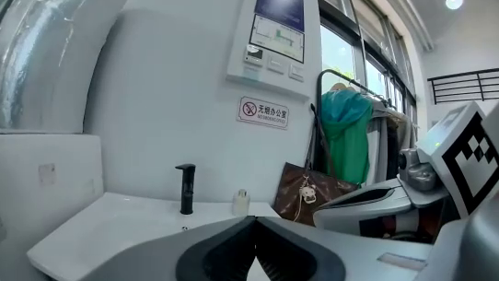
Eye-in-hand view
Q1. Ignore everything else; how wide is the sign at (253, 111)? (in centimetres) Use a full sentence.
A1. The width across the sign at (253, 111) works out to 11.0 cm.

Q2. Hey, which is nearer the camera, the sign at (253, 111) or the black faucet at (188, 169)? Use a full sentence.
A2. In the depth comparison of the sign at (253, 111) and the black faucet at (188, 169), the closer one is the black faucet.

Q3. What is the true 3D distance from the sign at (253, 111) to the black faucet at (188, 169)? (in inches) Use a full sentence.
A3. The 3D distance between the sign at (253, 111) and the black faucet at (188, 169) comes to 14.5 in.

